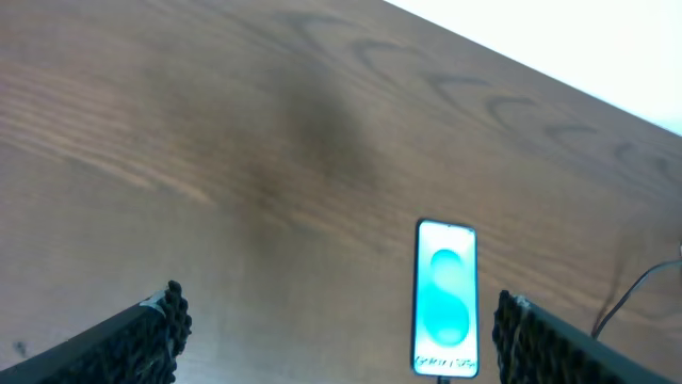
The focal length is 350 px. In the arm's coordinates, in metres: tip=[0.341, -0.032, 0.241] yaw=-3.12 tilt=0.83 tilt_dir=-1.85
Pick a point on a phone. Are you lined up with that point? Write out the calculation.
Phone: pixel (445, 281)
Spot straight below the gripper: (259, 310)
Gap right in the picture ~ 0.195 m
Gap up in the picture ~ 0.032 m
Picture right, in the arm's axes = (cos(yaw), sin(yaw)) = (cos(-3.12), sin(-3.12)) = (-1.000, -0.022)
Picture up, in the arm's axes = (-sin(yaw), cos(yaw)) = (0.022, -1.000)
Move = gap right * picture right + gap up * picture up = 0.195 * (-1.000, -0.022) + 0.032 * (0.022, -1.000) = (-0.194, -0.036) m
Goal = tip + move = (0.341, -0.032) + (-0.194, -0.036) = (0.147, -0.068) m
Length of the move = sqrt((-0.194)**2 + (-0.036)**2) = 0.197 m
Lined up (within 0.02 m)? 0.197 >= 0.02, so no
